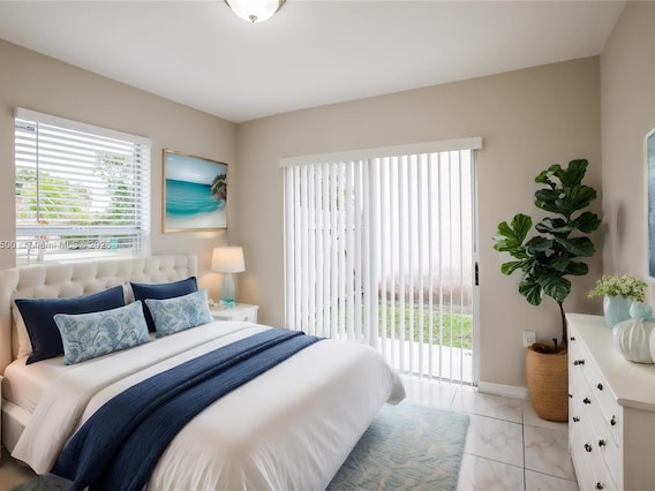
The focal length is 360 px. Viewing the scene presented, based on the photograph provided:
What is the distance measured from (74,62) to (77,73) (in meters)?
0.08

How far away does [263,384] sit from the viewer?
1.97 meters

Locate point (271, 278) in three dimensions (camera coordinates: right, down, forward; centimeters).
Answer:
(-65, 38, 419)

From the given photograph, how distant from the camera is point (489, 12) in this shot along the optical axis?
217 centimetres

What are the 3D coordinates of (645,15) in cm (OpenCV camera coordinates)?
(162, -117, 181)

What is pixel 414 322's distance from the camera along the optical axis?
3415 millimetres

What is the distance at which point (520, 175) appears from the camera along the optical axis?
9.68ft

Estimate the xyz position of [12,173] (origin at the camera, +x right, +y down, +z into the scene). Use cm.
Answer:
(-217, -50, 251)

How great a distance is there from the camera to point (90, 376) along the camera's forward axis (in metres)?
2.04

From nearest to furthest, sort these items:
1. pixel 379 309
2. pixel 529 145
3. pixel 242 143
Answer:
pixel 529 145
pixel 379 309
pixel 242 143

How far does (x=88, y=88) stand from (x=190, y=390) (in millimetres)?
2607

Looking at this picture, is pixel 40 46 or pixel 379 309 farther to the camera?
pixel 379 309

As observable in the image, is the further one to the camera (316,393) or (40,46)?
(40,46)

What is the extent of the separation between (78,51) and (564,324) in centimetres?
420

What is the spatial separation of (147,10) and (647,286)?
3165 millimetres

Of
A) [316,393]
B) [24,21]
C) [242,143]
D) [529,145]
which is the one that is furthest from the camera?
[242,143]

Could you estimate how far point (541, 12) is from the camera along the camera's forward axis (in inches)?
85.5

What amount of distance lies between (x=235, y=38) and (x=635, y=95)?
8.07 ft

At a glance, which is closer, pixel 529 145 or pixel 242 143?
pixel 529 145

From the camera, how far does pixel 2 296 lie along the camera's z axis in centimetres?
236

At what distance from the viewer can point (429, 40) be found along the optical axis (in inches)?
98.1

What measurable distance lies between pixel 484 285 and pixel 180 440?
257 cm

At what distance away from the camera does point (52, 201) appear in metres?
2.74
